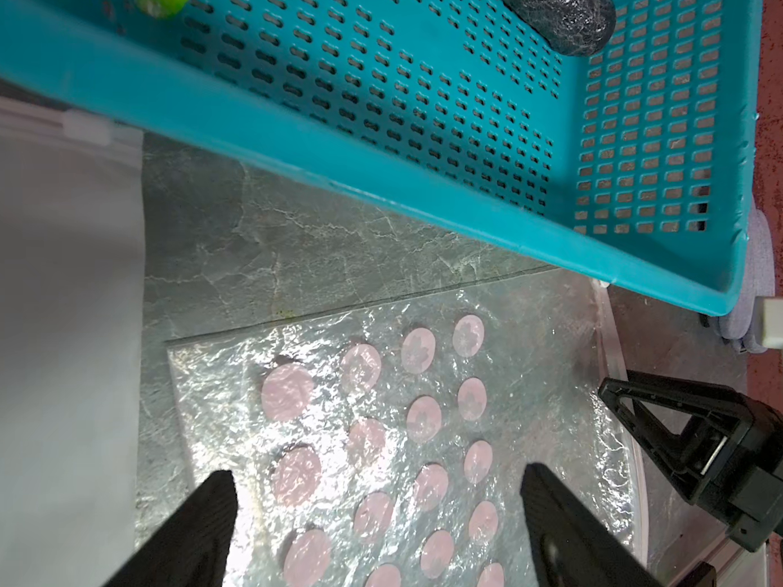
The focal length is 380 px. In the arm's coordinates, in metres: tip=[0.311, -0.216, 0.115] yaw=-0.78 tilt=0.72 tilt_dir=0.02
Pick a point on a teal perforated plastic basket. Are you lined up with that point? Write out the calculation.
Teal perforated plastic basket: pixel (347, 65)
Where the gripper would land if lowered straight down: (267, 388)
Gap right in the picture: about 0.040 m
Gap up in the picture: about 0.155 m
Picture right, in the arm's axes = (cos(yaw), sin(yaw)) = (cos(-0.78), sin(-0.78)) = (0.711, -0.703)
Picture up, in the arm's axes = (-sin(yaw), cos(yaw)) = (0.703, 0.711)
Move = gap right * picture right + gap up * picture up = 0.040 * (0.711, -0.703) + 0.155 * (0.703, 0.711) = (0.137, 0.082) m
New position = tip + move = (0.311, -0.216) + (0.137, 0.082) = (0.448, -0.134) m
Length of the move = sqrt(0.137^2 + 0.082^2) = 0.160 m
Lined up (within 0.02 m)? 0.160 >= 0.02, so no
